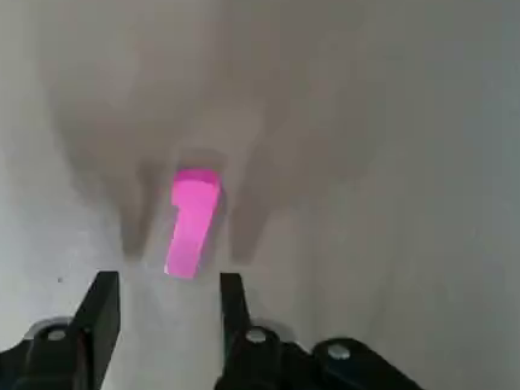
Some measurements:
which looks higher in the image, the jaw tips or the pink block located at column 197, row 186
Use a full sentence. The pink block located at column 197, row 186 is higher in the image.
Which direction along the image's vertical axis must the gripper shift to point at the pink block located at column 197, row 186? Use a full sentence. From the wrist cam's viewpoint, getting the tool on the pink block means going up.
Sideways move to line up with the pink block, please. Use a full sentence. To be in line with the pink block, the fingertips should slide 0.009 m right.
